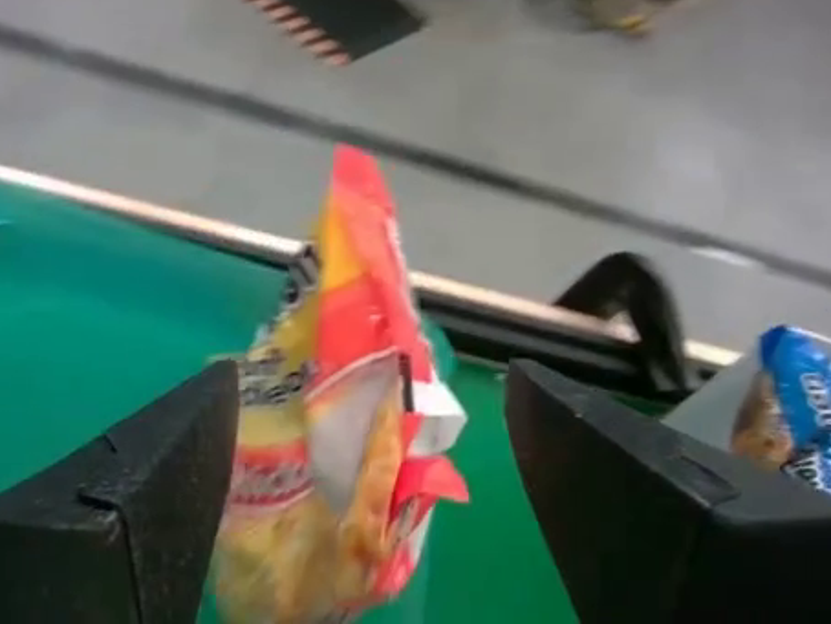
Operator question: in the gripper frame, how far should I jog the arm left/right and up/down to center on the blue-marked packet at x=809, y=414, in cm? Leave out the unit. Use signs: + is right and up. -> (+15.4, -5.3)
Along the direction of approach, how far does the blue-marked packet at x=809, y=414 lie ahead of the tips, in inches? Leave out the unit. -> 3.1
